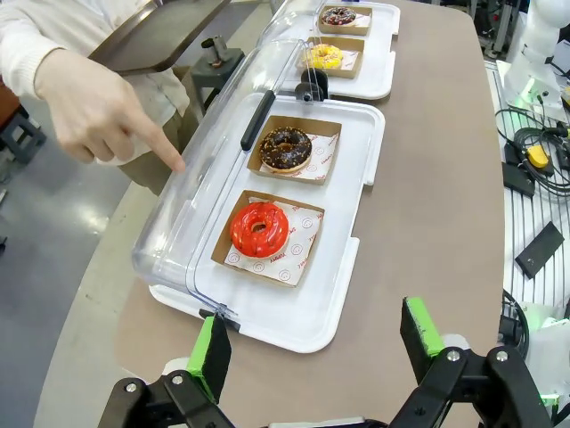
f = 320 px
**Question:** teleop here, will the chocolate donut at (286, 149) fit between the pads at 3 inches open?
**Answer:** No

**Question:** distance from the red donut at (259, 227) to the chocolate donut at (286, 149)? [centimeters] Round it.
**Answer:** 15 centimeters

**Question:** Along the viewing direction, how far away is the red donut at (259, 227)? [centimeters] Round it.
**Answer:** 51 centimeters

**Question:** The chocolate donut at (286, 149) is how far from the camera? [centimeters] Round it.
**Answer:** 56 centimeters

